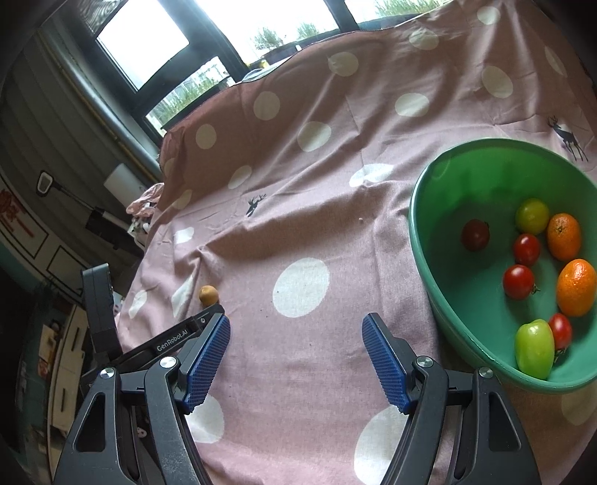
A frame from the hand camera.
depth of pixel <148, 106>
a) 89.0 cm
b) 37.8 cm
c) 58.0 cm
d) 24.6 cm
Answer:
a) 89.0 cm
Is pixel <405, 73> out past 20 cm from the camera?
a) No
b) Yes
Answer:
b) Yes
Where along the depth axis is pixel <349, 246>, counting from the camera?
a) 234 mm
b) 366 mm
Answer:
a) 234 mm
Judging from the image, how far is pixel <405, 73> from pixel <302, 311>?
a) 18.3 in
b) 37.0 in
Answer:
a) 18.3 in
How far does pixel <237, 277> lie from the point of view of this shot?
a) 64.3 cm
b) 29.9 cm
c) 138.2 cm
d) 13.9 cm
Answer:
b) 29.9 cm
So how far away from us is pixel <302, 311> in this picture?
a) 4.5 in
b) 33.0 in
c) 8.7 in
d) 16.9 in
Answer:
c) 8.7 in
